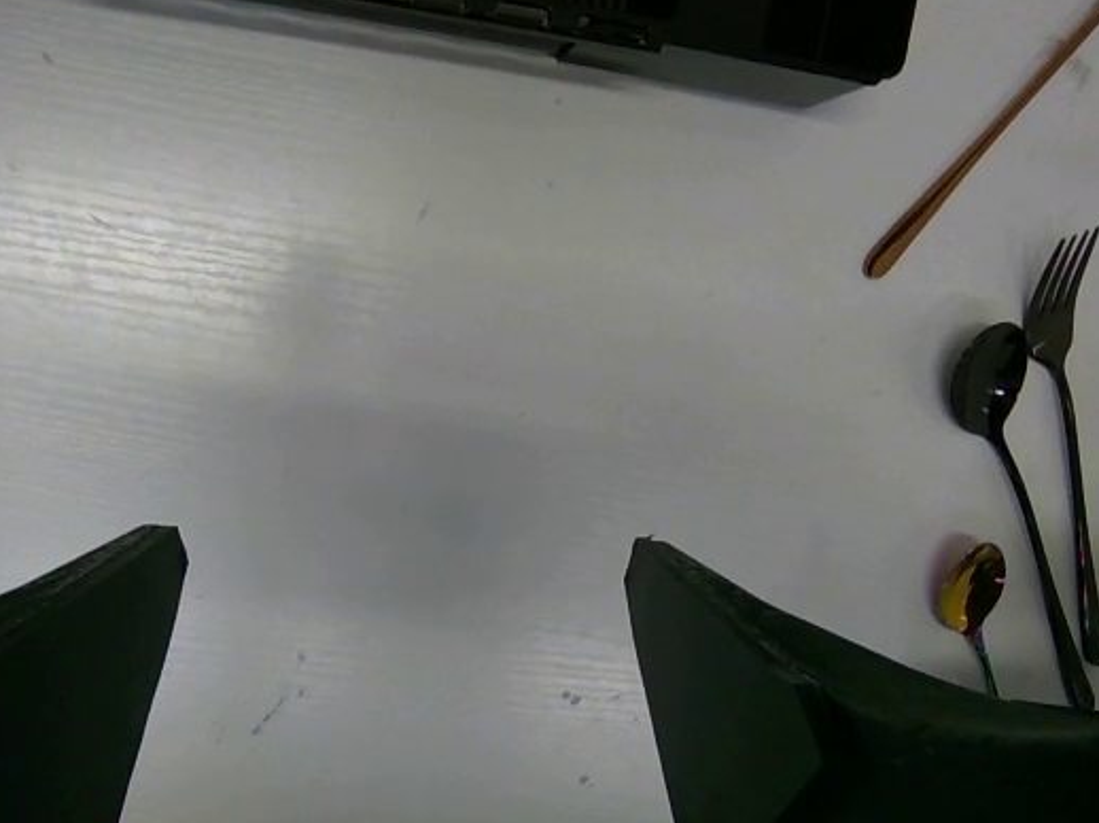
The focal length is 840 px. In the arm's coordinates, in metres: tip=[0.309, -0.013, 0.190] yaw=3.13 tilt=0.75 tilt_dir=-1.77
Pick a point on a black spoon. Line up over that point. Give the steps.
Black spoon: at (1006, 471)
Where the gripper would land: (342, 434)
Error right in the image ≈ 0.297 m
Error up in the image ≈ -0.022 m
Image right, in the arm's axes = (cos(yaw), sin(yaw)) = (cos(3.13), sin(3.13)) = (-1.000, 0.012)
Image up, in the arm's axes = (-sin(yaw), cos(yaw)) = (-0.012, -1.000)
Move = error right × image right + error up × image up = 0.297 × (-1.000, 0.012) + (-0.022) × (-0.012, -1.000) = (-0.297, 0.026) m
Target = tip + move = (0.309, -0.013) + (-0.297, 0.026) = (0.012, 0.013) m
Distance to move = √((-0.297)² + 0.026²) = 0.298 m
Already lined up (within 0.02 m)? 0.298 ≥ 0.02, so no
